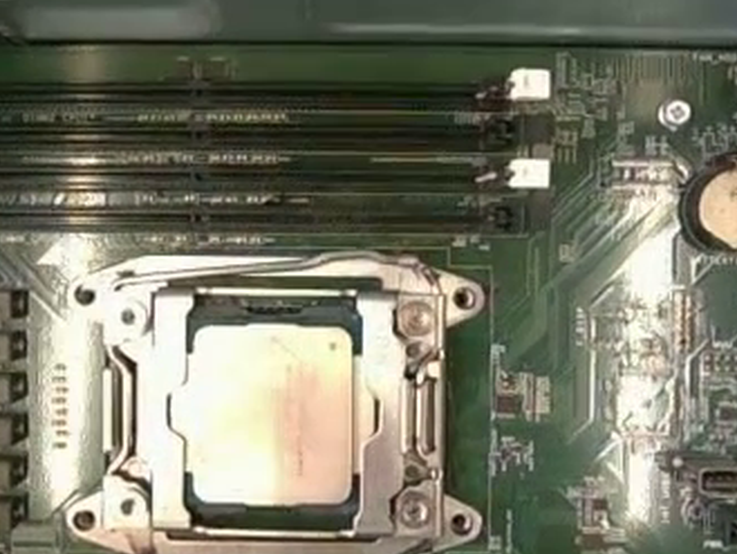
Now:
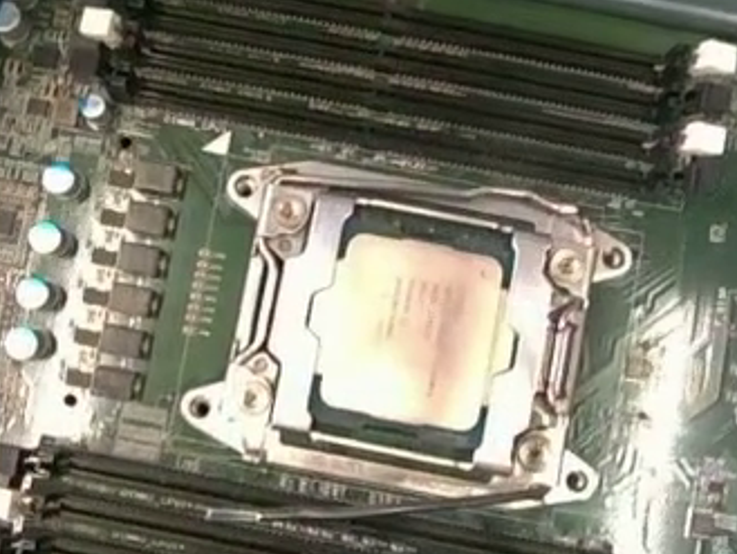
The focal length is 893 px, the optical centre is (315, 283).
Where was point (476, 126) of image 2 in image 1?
[305, 190]
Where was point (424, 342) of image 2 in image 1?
[286, 421]
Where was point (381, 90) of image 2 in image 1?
[203, 171]
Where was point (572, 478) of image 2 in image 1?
[457, 521]
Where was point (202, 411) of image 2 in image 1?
[88, 522]
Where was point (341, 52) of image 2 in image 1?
[155, 140]
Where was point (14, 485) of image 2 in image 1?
out of view
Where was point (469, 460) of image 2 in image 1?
[350, 527]
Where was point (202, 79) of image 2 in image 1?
[21, 193]
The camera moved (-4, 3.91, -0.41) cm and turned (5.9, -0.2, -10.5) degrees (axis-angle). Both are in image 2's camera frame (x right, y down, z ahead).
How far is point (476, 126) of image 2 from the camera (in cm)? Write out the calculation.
Match in image 1: (305, 190)
Lens distortion: small
Corrected for the turn = (305, 190) rotated by (-5.9, 0.2, 10.5) degrees = (317, 282)
Parallax in x = 317 - 476 = -159 px
Pixels from centre = 317 - 315 = 2 px
Depth = (focal length * move right - pixels from centre * move ahead) / parallax = (893 * (-4) - 2 * (-0.41)) / (-159) = (-3572 - (-0.82)) / (-159) = -3571.18 / (-159) = 22.5 cm
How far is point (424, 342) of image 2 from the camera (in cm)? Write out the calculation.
Match in image 1: (286, 421)
Lens distortion: small
Corrected for the turn = (286, 421) rotated by (-5.9, 0.2, 10.5) degrees = (255, 509)
Parallax in x = 255 - 424 = -169 px
Pixels from centre = 255 - 315 = -60 px
Depth = (focal length * move right - pixels from centre * move ahead) / parallax = (893 * (-4) - (-60) * (-0.41)) / (-169) = (-3572 - 24.6) / (-169) = -3596.6 / (-169) = 21.3 cm
